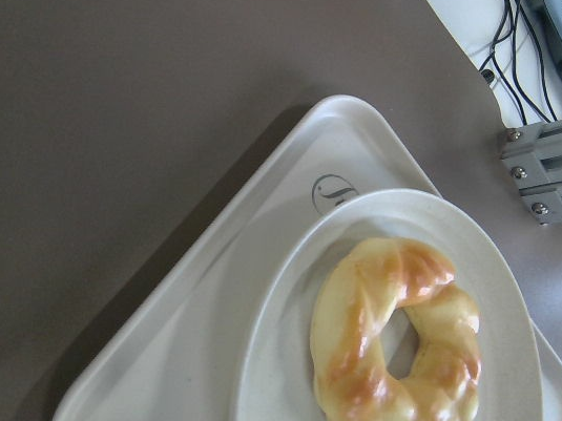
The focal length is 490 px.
In terms of distance to the camera, between the spot at x=518, y=47 and the spot at x=237, y=227 the larger belongs to the spot at x=518, y=47.
The camera sees the spot at x=316, y=240 at a depth of 0.238 m.
When the spot at x=476, y=120 and the spot at x=108, y=208 are compared by distance to the camera, the closer is the spot at x=108, y=208.
The tray @ x=193, y=320 lies at roughly 0.197 m from the camera.
The distance from the camera to the spot at x=545, y=182 is 0.329 m.
